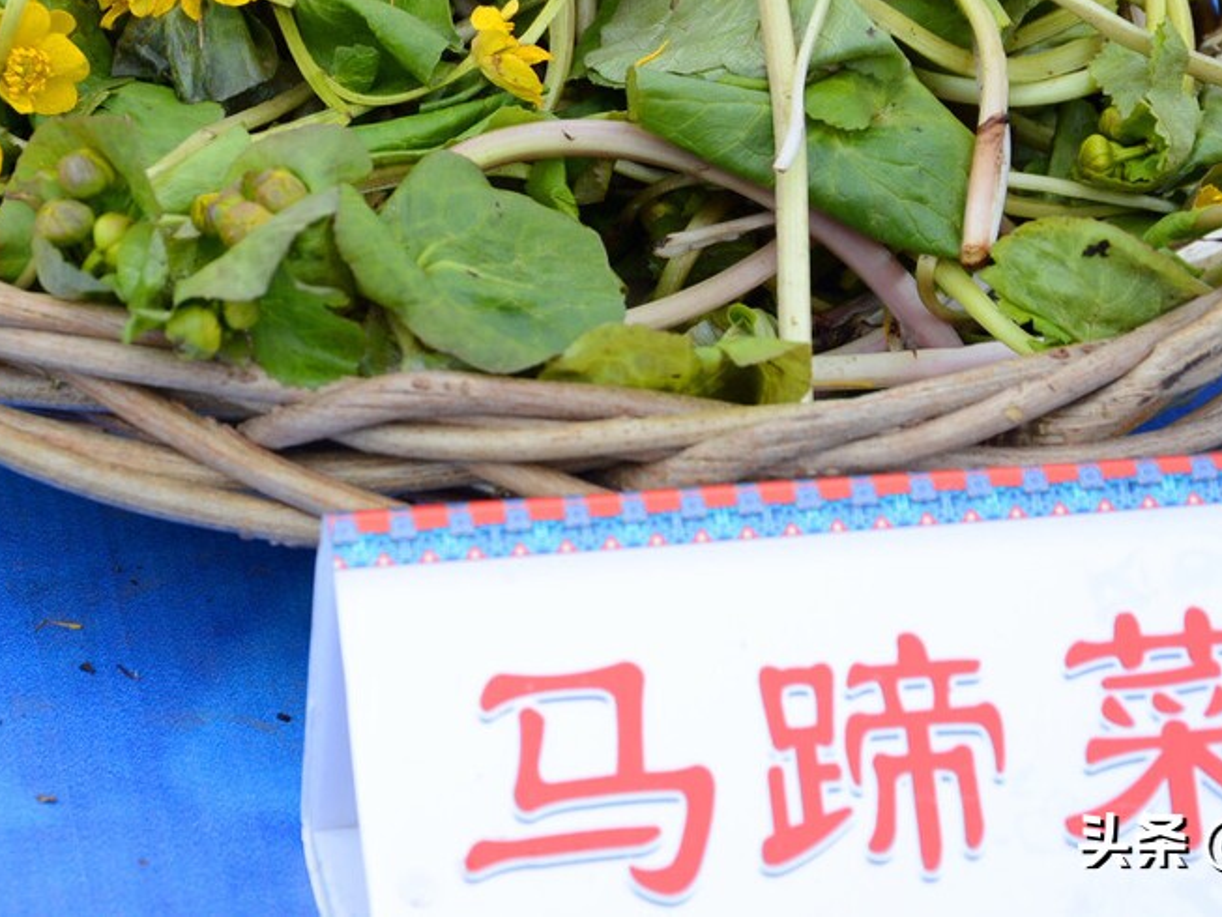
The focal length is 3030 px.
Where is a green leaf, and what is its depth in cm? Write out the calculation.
Location: (848, 145)
Opposite edges: (627, 87), (964, 180)
Size in pixels = √((964 − 627)² + (180 − 87)²) = 350 px
True size ≈ 8.3 cm
Distance from the camera = focal length × true size / size in pixels = 3030 × 8.3 / 350 = 71.9 cm
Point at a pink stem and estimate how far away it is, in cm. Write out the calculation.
Location: (693, 165)
Opposite edges: (472, 137), (957, 335)
Size in pixels = √((957 − 472)² + (335 − 137)²) = 524 px
True size ≈ 12.5 cm
Distance from the camera = focal length × true size / size in pixels = 3030 × 12.5 / 524 = 72.3 cm
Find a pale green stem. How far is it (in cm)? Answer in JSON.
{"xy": [783, 130], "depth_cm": 70.7}
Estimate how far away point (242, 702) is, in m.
0.702
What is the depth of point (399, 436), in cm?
63.9
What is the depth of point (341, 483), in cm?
64.2
